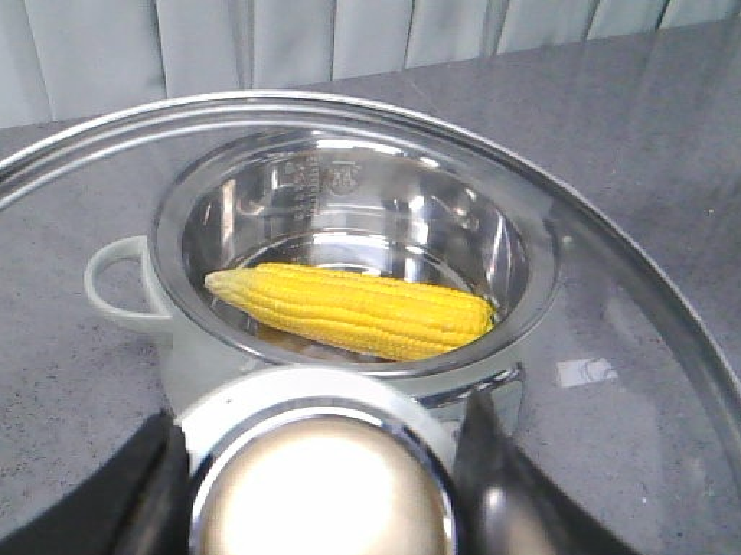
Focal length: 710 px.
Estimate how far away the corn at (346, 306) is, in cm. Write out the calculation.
Physical size ≈ 4.7 cm
Endpoints: (340, 346), (353, 272)
Size in pixels = √((353 − 340)² + (346 − 272)²) = 75 px
Depth = focal length × physical size / size in pixels = 710 × 4.7 / 75 = 44.5 cm
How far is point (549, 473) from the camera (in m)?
0.454
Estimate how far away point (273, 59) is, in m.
0.776
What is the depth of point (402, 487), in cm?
10.9
